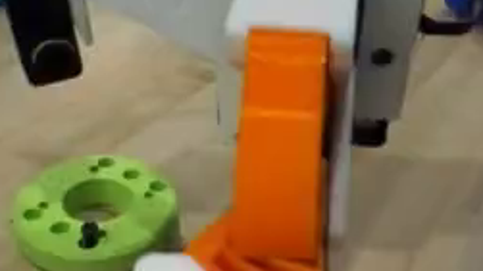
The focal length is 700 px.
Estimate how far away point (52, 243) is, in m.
0.36
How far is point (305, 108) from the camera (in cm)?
13.9
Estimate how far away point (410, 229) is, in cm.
43.7
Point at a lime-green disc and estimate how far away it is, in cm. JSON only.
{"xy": [101, 191], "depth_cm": 41.0}
